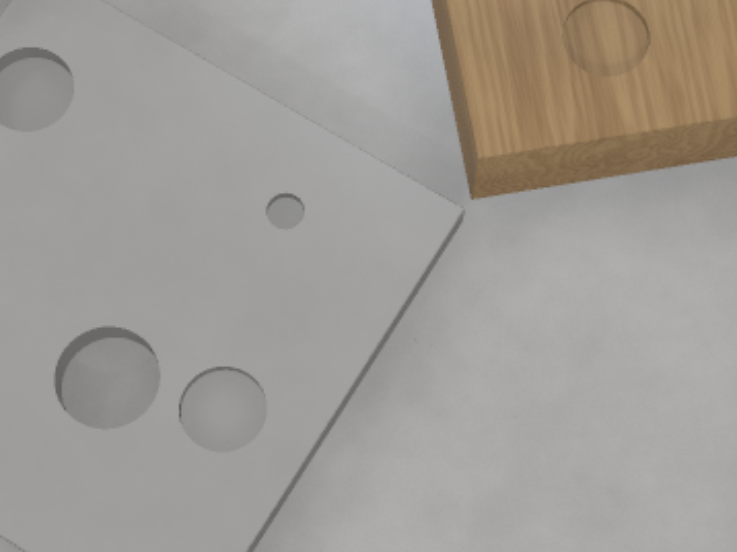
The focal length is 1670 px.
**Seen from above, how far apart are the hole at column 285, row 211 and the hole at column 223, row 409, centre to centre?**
9.0 cm

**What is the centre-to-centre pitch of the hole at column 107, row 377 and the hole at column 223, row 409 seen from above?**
5.0 cm

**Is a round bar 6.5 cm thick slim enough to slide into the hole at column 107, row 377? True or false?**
false

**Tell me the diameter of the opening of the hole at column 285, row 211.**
1.6 cm

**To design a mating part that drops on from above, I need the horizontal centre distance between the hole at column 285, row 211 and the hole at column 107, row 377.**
10.3 cm

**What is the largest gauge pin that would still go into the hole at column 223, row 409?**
3.6 cm

